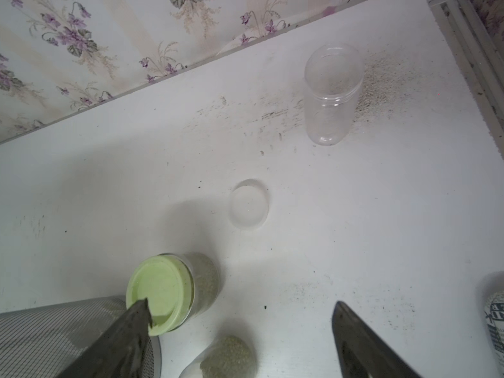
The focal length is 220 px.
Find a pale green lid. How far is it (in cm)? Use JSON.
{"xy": [160, 281], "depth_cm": 25.4}
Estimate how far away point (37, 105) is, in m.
0.549
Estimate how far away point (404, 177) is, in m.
0.297
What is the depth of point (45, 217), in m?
0.485
